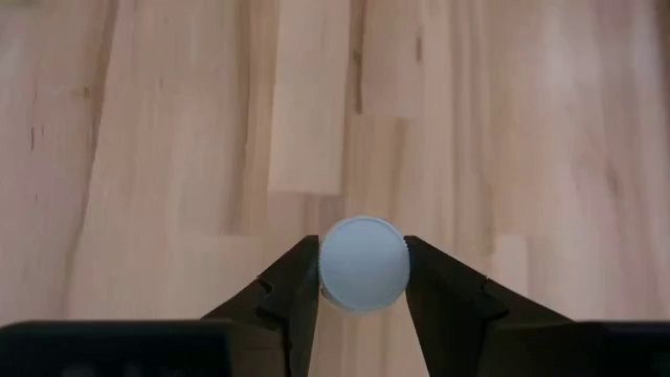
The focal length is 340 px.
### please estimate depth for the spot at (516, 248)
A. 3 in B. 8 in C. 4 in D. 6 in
B. 8 in

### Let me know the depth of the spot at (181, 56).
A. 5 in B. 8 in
B. 8 in

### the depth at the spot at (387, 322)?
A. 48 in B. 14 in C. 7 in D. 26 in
C. 7 in

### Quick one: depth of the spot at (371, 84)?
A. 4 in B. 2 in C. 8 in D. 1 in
C. 8 in

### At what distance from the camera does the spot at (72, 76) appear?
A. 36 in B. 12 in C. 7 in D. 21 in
C. 7 in

